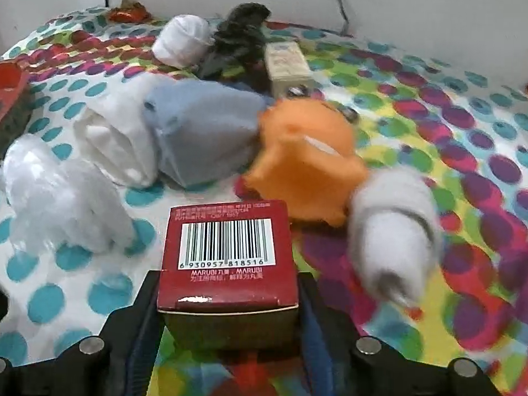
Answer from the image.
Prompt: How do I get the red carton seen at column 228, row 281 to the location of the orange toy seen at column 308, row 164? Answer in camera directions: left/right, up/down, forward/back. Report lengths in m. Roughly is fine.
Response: 0.03 to the right, then 0.04 up, then 0.03 forward

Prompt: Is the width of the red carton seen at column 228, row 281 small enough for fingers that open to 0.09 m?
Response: Yes.

